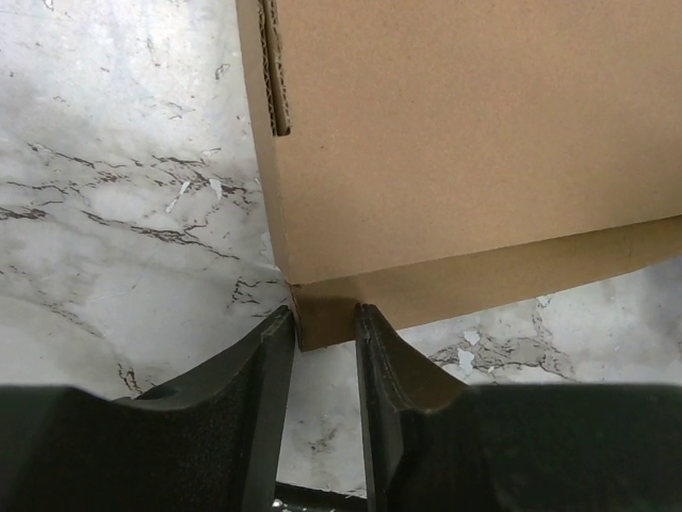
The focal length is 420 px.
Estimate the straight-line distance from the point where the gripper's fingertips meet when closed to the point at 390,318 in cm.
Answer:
2.7

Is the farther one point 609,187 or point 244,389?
point 609,187

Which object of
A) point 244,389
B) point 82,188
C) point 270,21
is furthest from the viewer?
point 82,188

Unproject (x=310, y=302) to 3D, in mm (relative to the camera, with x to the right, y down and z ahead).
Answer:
(-12, 15, 150)

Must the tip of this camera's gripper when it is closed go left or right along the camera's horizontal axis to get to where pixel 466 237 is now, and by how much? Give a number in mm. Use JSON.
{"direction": "right", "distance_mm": 45}

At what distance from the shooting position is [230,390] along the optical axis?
0.074 meters

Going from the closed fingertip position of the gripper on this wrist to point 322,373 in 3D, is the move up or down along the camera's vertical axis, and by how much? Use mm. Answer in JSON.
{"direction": "down", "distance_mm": 25}

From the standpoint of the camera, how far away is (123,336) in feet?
0.449

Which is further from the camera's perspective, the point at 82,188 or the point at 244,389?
the point at 82,188

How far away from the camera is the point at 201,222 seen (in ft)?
0.446

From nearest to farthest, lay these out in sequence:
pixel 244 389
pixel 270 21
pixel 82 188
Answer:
pixel 244 389 → pixel 270 21 → pixel 82 188

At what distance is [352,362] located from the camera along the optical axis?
16.5 centimetres

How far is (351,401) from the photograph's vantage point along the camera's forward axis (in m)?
0.169

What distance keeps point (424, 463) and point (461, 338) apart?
0.432 feet

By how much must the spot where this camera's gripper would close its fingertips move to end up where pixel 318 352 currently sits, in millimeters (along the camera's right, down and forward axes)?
(-3, 16, 10)

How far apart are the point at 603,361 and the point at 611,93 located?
0.443 ft

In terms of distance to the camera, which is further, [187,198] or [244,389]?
[187,198]

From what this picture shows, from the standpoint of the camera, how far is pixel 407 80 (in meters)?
0.113

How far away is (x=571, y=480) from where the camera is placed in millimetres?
29

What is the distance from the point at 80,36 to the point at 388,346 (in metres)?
0.119

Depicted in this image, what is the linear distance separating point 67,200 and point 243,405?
0.296 feet

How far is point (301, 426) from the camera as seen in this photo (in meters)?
0.164

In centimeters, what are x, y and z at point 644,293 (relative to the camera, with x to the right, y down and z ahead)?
(14.8, 1.6, 20.5)

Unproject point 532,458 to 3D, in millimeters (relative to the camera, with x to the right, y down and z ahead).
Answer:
(14, 14, 30)

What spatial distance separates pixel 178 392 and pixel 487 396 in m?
0.058

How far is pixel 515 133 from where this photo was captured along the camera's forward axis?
0.413ft

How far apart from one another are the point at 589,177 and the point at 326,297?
0.098m
